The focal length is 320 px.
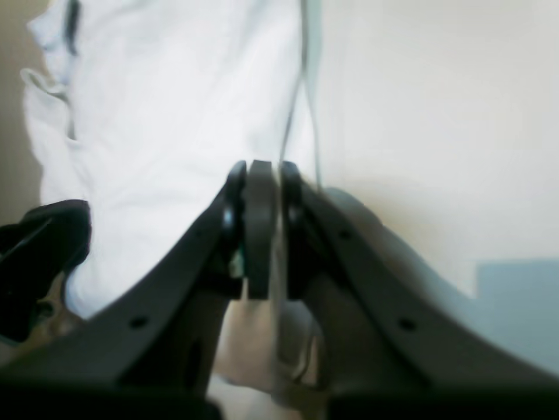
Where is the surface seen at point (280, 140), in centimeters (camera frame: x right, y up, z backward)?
(0.0, 3.0, -13.7)

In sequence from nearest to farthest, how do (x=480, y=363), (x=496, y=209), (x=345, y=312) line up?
(x=480, y=363) < (x=345, y=312) < (x=496, y=209)

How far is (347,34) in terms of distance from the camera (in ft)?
0.407

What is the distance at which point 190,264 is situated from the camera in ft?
0.241

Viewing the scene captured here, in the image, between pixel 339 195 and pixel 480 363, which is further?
pixel 339 195

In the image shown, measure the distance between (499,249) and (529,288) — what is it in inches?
0.53

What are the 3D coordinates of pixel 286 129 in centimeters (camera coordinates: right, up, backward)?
(0.3, 3.5, -13.8)

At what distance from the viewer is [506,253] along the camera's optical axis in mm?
99

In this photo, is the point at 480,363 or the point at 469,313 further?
the point at 469,313

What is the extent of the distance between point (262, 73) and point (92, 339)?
0.122 meters

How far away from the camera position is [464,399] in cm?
3.9

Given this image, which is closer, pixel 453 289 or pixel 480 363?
pixel 480 363

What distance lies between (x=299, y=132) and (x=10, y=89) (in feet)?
1.572

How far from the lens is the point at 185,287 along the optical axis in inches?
2.61

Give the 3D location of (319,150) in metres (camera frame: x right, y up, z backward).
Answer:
(0.017, 0.025, -0.133)

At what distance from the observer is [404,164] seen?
0.371 ft

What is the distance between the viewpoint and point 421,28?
4.28 inches

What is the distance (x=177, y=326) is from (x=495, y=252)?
0.315 ft

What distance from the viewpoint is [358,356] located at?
0.216ft

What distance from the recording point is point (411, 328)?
0.058 metres

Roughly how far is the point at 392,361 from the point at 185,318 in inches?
1.53

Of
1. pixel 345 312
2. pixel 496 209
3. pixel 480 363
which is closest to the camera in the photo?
pixel 480 363

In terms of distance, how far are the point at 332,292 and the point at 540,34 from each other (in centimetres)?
9.3
